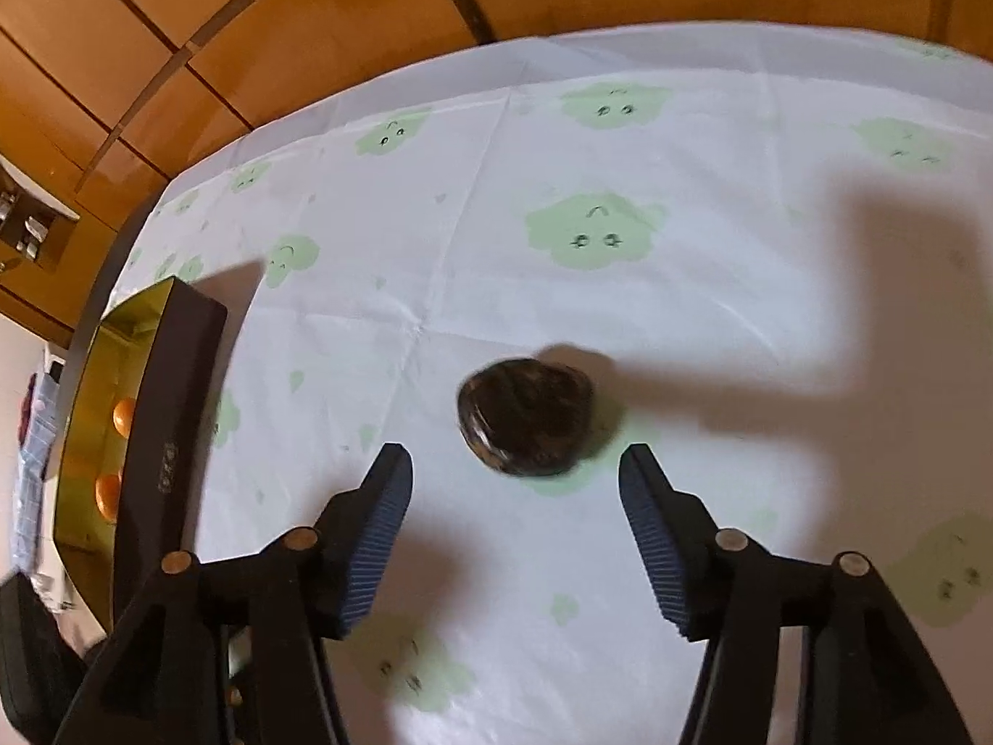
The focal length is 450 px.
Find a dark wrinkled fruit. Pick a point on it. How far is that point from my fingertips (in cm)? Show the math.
Where the fingertips would meet: pixel (519, 455), depth: about 12.9 cm
Dark wrinkled fruit: pixel (525, 410), depth: about 15.2 cm
Forward = object depth - fingertip depth = 15.2 - 12.9 = 2.3 cm
Right of the fingertips: about 0.2 cm
Down from the fingertips: about -1.0 cm
Total distance = sqrt(forward^2 + right^2 + down^2) = sqrt(2.3^2 + 0.2^2 + (-1.0)^2) = 2.5 cm
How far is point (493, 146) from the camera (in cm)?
25.4
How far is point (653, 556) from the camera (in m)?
0.085
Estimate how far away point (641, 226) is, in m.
0.197
